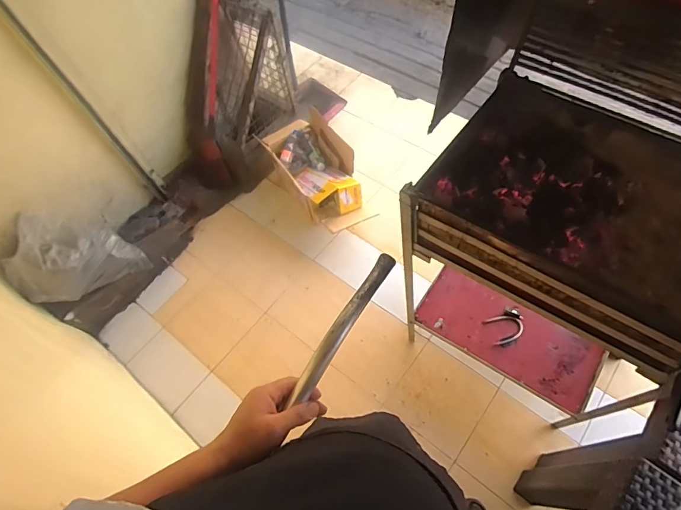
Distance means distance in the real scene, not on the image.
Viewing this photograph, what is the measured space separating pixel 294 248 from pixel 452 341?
0.813 metres

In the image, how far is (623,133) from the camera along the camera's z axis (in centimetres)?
82.9

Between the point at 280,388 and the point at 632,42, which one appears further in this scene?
the point at 632,42

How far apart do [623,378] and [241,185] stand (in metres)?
1.679

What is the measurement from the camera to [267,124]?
1.912 meters

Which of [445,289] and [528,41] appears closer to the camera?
[528,41]

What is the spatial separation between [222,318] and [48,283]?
0.561 m

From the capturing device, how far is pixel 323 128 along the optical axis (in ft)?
5.777

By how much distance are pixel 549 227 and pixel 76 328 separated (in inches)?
59.46

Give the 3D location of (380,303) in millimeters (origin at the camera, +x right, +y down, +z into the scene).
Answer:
(152, 184, 1545)

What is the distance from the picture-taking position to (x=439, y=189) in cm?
81.1

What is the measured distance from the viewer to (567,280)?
0.700 metres

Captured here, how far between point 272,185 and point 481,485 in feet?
4.713

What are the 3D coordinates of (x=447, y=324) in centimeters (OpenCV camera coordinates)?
(35.2, 22.7, 133.4)

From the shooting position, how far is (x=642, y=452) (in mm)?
695

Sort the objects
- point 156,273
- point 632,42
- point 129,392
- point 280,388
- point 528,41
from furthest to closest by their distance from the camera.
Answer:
1. point 156,273
2. point 129,392
3. point 528,41
4. point 632,42
5. point 280,388

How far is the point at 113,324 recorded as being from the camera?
157.5 cm

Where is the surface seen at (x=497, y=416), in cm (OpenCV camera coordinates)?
(53.0, 54.4, 136.2)

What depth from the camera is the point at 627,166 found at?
2.694 ft

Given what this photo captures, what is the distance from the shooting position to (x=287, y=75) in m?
1.924

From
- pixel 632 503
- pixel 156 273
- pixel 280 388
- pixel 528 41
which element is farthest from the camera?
pixel 156 273

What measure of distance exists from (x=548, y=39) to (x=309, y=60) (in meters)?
1.834
